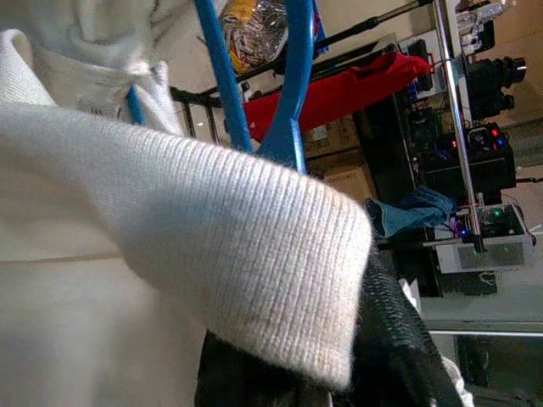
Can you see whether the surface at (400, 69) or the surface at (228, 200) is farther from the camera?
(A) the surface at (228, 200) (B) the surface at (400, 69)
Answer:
(B)
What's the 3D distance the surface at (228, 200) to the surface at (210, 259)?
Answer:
1.1 cm
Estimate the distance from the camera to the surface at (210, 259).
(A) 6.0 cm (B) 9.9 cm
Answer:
(A)
